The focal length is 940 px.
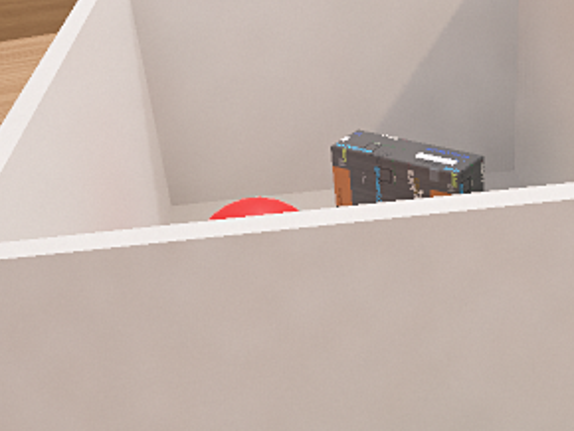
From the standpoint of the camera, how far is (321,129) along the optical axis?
639 millimetres

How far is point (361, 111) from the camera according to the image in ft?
2.080

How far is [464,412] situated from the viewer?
285 mm

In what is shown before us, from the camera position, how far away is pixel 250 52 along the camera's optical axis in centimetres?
61.5

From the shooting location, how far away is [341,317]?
0.268 meters

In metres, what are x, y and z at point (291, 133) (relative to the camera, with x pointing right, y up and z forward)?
(0.004, 0.055, 0.640)

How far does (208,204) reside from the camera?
0.658m

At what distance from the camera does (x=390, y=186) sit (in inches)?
21.37

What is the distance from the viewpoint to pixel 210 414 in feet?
0.927

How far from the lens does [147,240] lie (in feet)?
0.844
